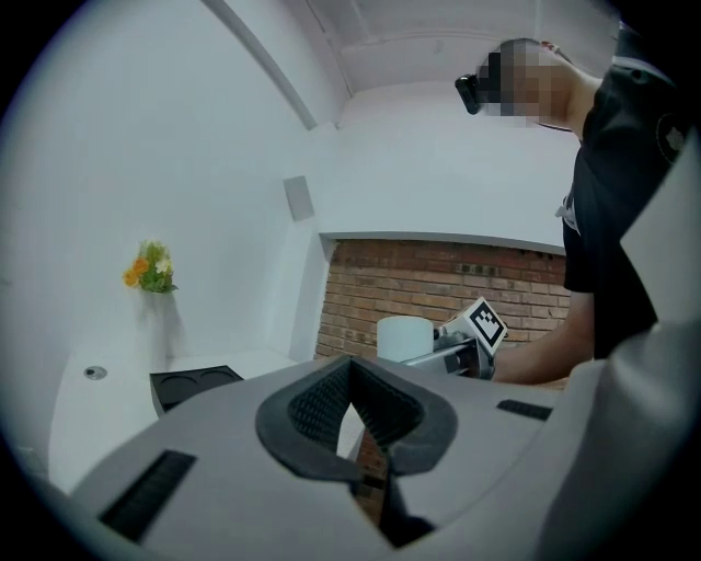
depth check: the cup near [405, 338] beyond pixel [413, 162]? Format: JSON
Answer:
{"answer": false}
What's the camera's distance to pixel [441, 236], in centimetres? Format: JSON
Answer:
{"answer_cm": 65.0}
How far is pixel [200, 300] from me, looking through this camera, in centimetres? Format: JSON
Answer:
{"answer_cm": 46.9}
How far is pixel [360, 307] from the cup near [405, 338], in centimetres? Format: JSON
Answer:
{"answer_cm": 66.0}
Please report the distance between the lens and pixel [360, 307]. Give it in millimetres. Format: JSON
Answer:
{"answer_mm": 841}
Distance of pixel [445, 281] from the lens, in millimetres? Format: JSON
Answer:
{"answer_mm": 721}
